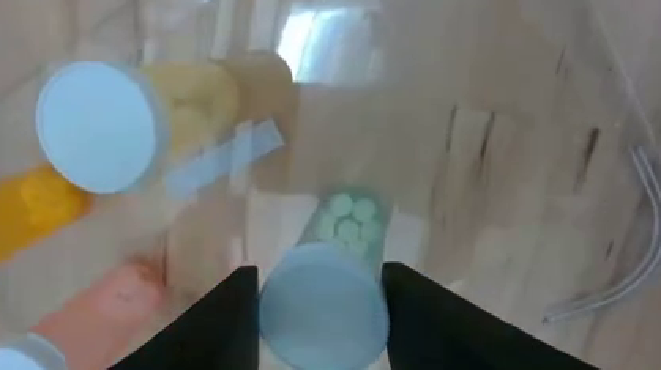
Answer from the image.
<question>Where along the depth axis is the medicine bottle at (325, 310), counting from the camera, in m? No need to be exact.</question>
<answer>About 0.10 m from the camera.</answer>
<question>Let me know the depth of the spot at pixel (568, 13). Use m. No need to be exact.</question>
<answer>Roughly 0.14 m from the viewpoint.</answer>
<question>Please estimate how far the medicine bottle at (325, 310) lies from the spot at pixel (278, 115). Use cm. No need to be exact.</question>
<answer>It's about 7 cm.</answer>
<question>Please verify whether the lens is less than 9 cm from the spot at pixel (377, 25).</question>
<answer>No</answer>
